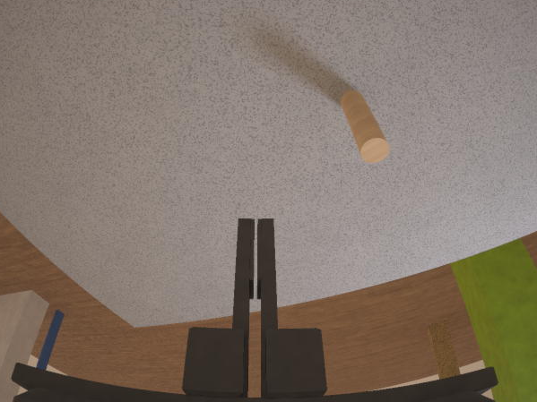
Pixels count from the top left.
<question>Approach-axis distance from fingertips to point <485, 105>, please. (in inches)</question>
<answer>Approximately 5.4 inches.</answer>
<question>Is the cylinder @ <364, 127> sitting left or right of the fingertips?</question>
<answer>Going by the photo, right.</answer>
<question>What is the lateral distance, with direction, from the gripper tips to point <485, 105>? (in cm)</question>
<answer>Something like 18.8 centimeters right.</answer>
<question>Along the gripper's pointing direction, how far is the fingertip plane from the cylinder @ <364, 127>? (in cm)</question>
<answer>8.9 centimeters from the fingertips.</answer>
